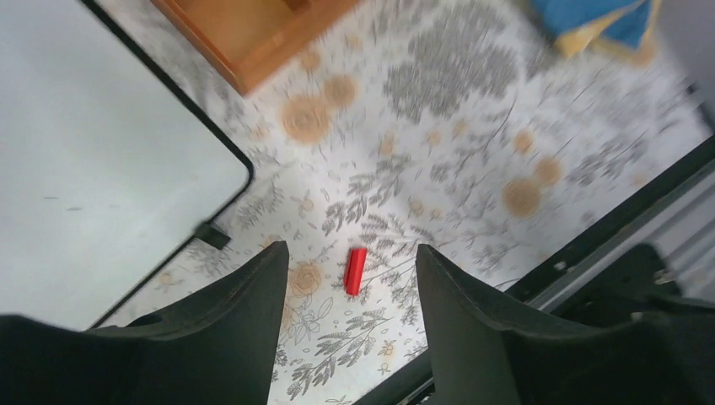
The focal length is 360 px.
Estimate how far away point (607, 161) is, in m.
0.371
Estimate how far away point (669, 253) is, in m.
0.373
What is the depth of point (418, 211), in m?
0.335
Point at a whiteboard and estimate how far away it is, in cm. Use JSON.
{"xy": [120, 173], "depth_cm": 21.0}
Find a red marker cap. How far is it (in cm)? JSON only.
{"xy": [358, 253], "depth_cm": 31.5}
